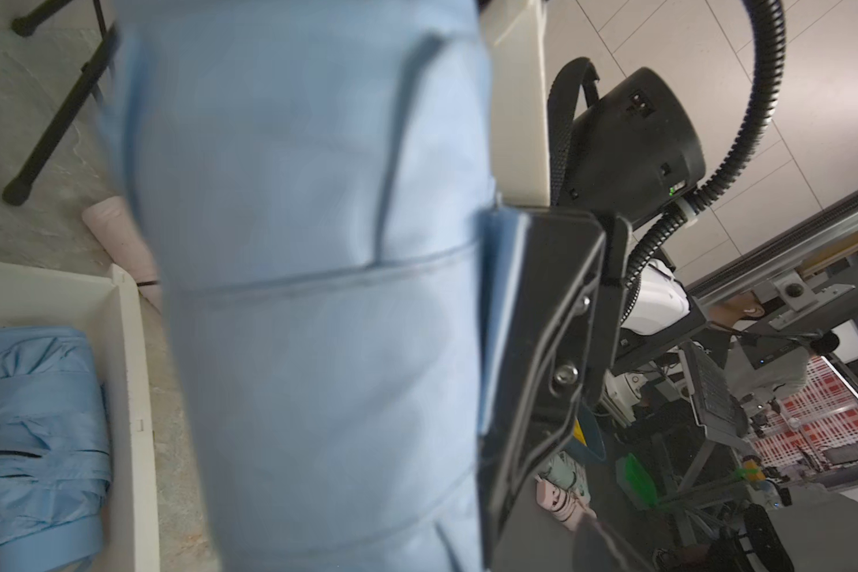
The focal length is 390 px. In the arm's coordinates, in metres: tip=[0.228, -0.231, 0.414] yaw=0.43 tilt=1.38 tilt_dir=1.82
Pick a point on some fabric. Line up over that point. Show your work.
Fabric: at (35, 474)
Spot straight below the gripper: (441, 531)
Offset right in the picture ≈ -0.098 m
Offset up in the picture ≈ 0.088 m
Picture right, in the arm's axes = (cos(yaw), sin(yaw)) = (cos(0.43), sin(0.43)) = (0.909, 0.417)
Picture up, in the arm's axes = (-sin(yaw), cos(yaw)) = (-0.417, 0.909)
Move = offset right × picture right + offset up × picture up = -0.098 × (0.909, 0.417) + 0.088 × (-0.417, 0.909) = (-0.126, 0.039) m
Goal = tip + move = (0.228, -0.231) + (-0.126, 0.039) = (0.102, -0.192) m
Distance to move = √((-0.126)² + 0.039²) = 0.132 m
Lined up before the move (within 0.02 m)? 0.132 ≥ 0.02, so no
